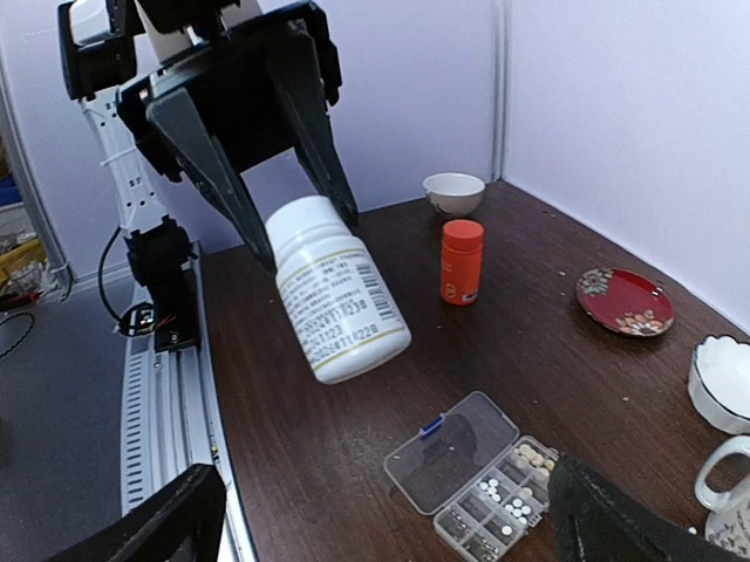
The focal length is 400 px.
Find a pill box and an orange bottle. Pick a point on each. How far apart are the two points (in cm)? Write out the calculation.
Pill box: at (450, 454), depth ≈ 35.5 cm
Orange bottle: at (459, 261), depth ≈ 49.8 cm
Gap in the image plane ≈ 19.4 cm
Depth gap = 49.8 − 35.5 = 14.3 cm
Straight-line distance = √(gap in the image plane² + depth gap²) = √(19.4² + 14.3²) = 24.1 cm
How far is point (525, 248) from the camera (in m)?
0.656
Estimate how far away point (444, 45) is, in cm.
74.5
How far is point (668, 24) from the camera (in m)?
0.432
